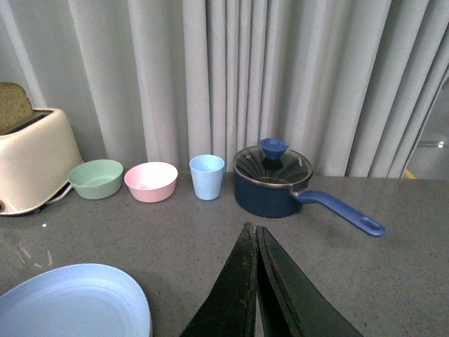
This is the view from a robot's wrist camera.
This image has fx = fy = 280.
- If the cream toaster and the long handle were packed in a box in reverse order from how the photo shows them, which side would the long handle be on, right or left?
A: left B: right
- A
- Going to the long handle after the cream toaster, would the gripper head right or left?
A: left B: right
- B
